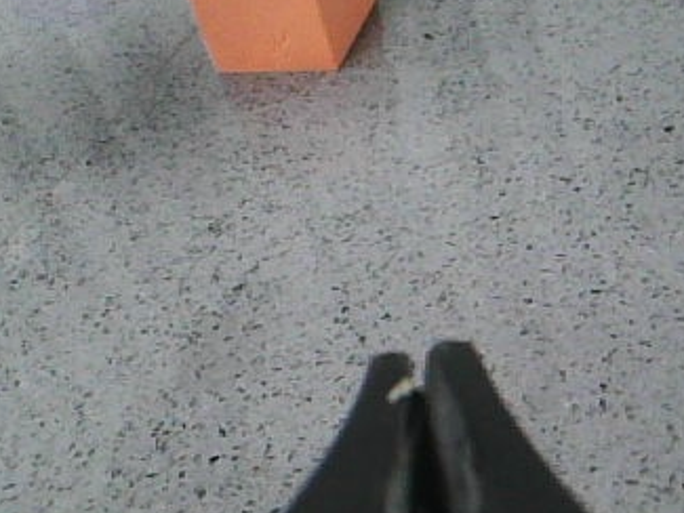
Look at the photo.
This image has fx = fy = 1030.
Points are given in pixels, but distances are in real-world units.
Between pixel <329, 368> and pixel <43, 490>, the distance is 0.087m.
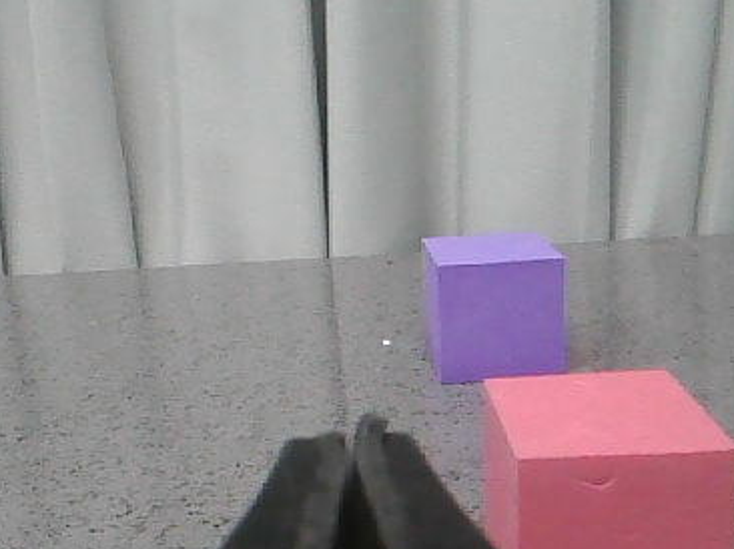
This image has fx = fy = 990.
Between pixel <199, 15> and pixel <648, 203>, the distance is 0.352m.
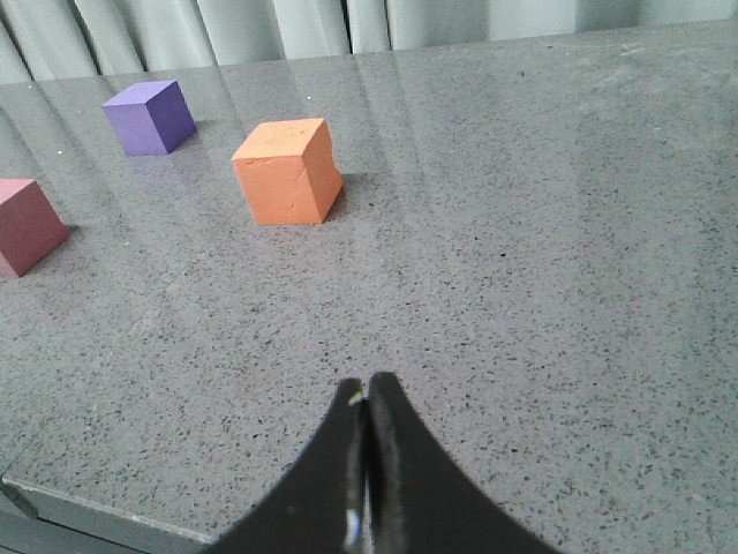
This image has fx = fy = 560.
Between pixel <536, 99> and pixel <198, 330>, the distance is 0.367m.
